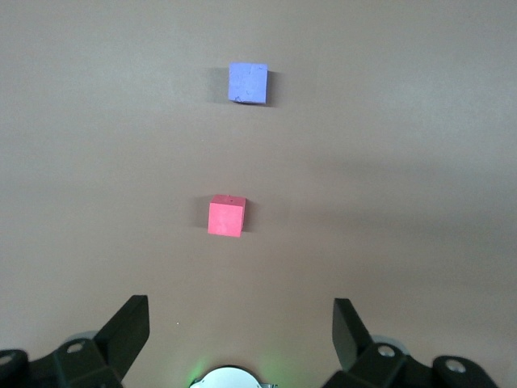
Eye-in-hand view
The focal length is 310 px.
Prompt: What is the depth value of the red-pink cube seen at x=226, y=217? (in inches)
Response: 22.2in.

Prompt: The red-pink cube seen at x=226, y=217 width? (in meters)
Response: 0.064m.

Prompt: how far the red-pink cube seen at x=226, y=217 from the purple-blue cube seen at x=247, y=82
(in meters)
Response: 0.232m.

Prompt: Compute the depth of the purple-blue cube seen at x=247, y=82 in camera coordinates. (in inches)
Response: 19.9in.

